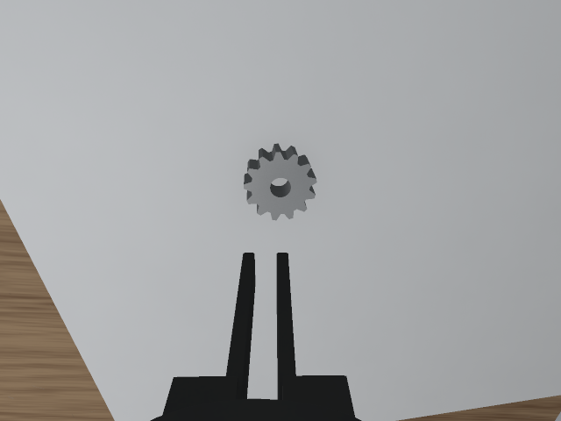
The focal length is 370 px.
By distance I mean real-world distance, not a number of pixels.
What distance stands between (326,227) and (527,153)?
0.431 feet

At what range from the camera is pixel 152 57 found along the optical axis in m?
0.189

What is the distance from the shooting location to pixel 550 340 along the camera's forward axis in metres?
0.297

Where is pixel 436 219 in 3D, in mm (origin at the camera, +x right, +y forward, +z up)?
(103, 242, -6)

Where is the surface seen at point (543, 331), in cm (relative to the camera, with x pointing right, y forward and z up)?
(21.0, 29.2, -9.7)

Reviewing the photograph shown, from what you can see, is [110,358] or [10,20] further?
[110,358]

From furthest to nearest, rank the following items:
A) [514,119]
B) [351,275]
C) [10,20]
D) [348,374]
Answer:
[348,374]
[351,275]
[514,119]
[10,20]

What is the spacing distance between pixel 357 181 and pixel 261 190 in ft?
0.203

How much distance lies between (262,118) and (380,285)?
14.4 centimetres

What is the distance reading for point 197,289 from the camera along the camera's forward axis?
0.830ft

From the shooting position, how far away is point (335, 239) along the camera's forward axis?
0.797ft

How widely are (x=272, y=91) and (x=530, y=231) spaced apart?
20.0 cm

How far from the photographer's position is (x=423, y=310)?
0.275 metres

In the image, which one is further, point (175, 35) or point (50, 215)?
point (50, 215)

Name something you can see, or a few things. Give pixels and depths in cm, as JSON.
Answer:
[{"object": "gear", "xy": [284, 193], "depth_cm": 21.2}]

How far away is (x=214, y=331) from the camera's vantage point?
0.884 feet

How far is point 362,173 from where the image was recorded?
0.224m

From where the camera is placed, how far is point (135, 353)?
0.274 m
